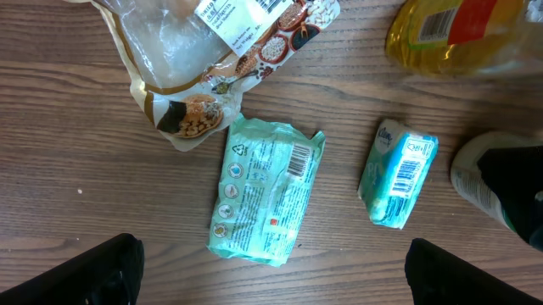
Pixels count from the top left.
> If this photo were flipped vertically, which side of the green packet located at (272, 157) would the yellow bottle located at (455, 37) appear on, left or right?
Right
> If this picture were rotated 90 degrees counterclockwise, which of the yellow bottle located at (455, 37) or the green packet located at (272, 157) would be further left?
The yellow bottle
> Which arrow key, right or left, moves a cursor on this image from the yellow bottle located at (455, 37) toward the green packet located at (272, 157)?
Left
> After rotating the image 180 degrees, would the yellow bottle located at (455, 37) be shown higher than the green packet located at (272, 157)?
No
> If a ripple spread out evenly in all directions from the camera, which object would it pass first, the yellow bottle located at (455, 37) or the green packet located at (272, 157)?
The yellow bottle
